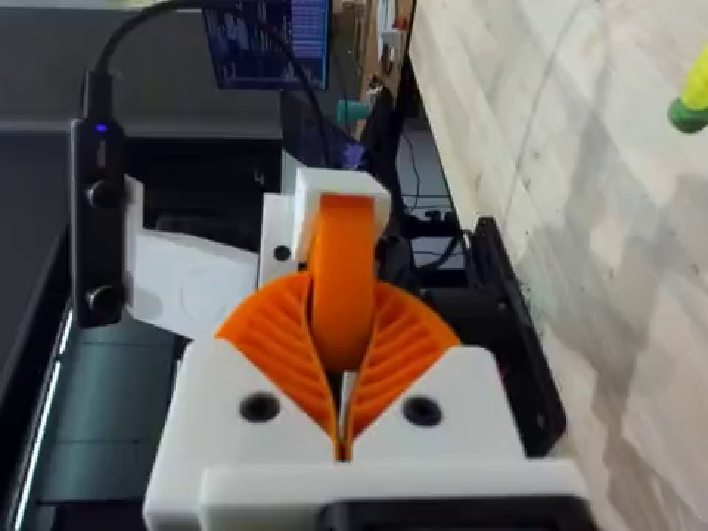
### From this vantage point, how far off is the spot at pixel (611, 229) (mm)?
That's 316 millimetres.

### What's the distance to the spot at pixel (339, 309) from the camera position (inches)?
It's roughly 5.6 inches from the lens.

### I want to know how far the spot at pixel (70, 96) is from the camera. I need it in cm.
I'd estimate 273.6 centimetres.

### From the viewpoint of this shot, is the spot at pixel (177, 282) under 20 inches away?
Yep

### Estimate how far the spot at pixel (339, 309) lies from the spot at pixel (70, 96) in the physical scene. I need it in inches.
Best guess: 122.9 inches.

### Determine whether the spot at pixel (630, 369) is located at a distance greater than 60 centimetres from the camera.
Nope

